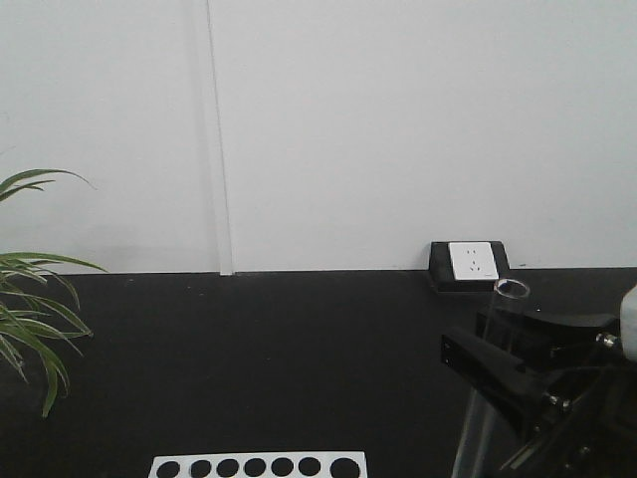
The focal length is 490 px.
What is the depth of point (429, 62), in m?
0.884
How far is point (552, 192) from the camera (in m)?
0.997
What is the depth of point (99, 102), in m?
0.903
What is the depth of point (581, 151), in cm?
95.8
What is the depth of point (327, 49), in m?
0.869
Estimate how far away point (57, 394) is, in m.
0.730
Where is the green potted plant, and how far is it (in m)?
(35, 323), 0.655 m
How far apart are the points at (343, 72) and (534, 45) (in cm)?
34.4
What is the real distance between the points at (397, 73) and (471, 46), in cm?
13.7
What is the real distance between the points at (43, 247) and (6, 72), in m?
0.349
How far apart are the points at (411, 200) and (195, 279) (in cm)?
47.4
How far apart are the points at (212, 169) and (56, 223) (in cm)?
35.5
